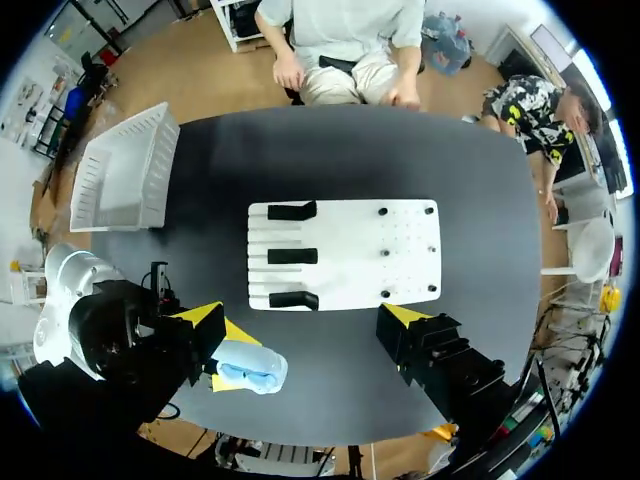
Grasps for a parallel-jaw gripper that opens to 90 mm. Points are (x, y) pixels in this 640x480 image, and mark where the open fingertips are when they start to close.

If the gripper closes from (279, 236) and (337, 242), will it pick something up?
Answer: No

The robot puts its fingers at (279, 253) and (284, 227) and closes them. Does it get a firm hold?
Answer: No

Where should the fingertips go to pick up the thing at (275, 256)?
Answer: [[293, 241], [294, 270]]

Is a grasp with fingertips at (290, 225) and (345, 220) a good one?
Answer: No

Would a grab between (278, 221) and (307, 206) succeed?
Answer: No

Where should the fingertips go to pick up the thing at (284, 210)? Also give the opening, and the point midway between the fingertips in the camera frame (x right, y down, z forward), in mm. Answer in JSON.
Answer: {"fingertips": [[292, 199], [292, 228]], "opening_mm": 41, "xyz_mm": [-22, -28, 299]}

